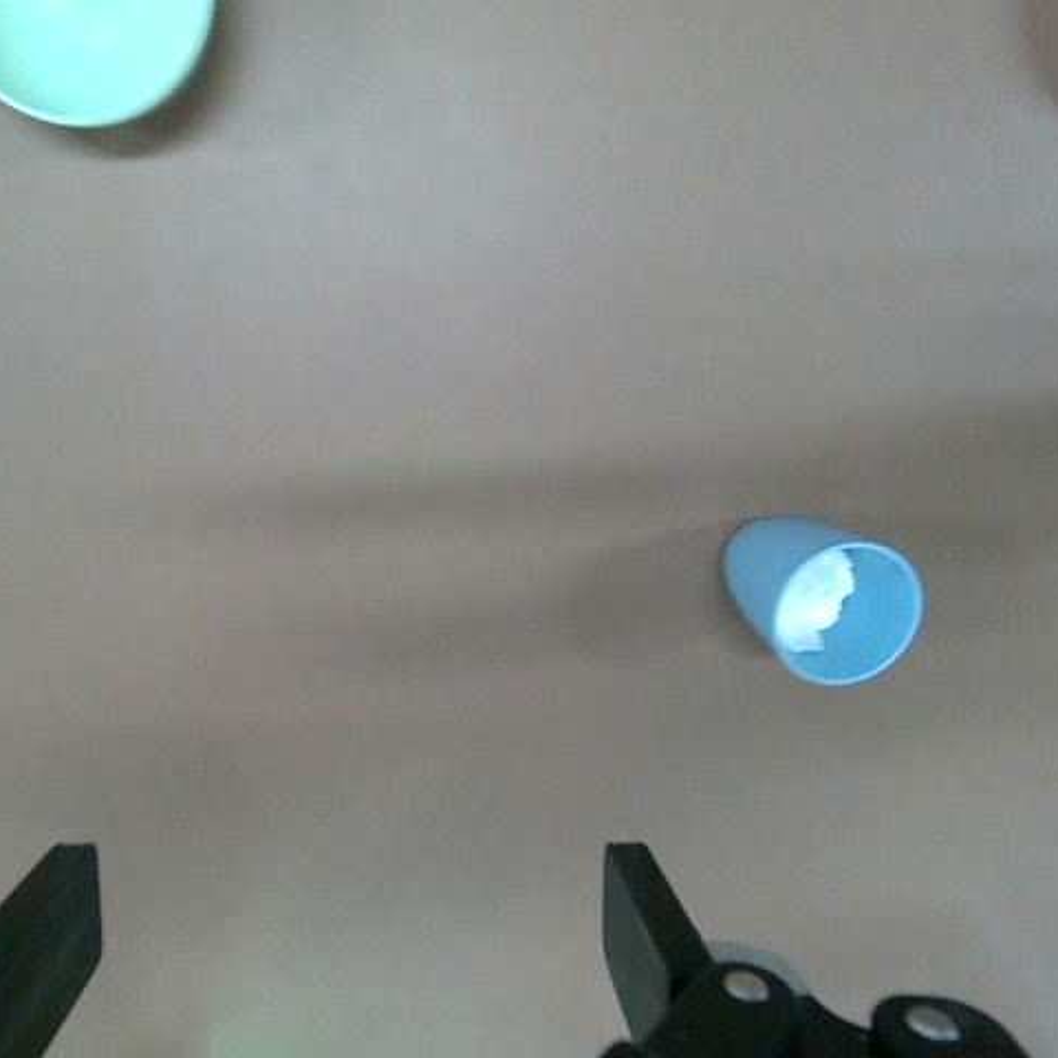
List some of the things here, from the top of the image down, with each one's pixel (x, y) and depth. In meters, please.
1. white crumpled tissue: [812, 602], 0.503 m
2. blue plastic cup: [880, 618], 0.471 m

